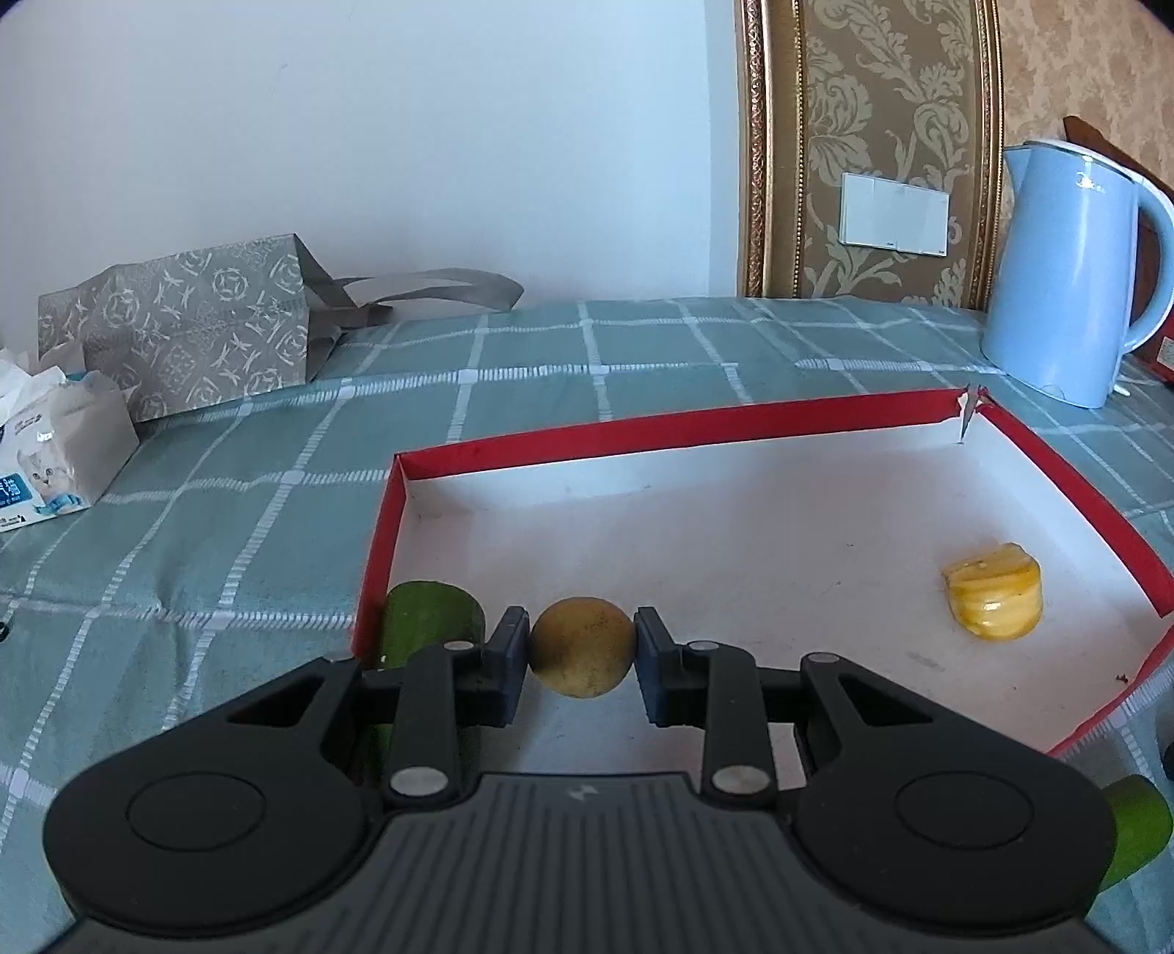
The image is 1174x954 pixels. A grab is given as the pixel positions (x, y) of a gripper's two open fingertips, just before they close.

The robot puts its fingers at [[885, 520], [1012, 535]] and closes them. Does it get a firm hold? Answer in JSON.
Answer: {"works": false, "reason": "misses"}

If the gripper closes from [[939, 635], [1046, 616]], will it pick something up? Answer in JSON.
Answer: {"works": true}

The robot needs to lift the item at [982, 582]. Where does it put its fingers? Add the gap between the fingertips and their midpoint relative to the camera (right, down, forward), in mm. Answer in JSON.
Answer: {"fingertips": [[952, 540], [1026, 679]], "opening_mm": 78, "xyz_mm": [161, 45, 171]}

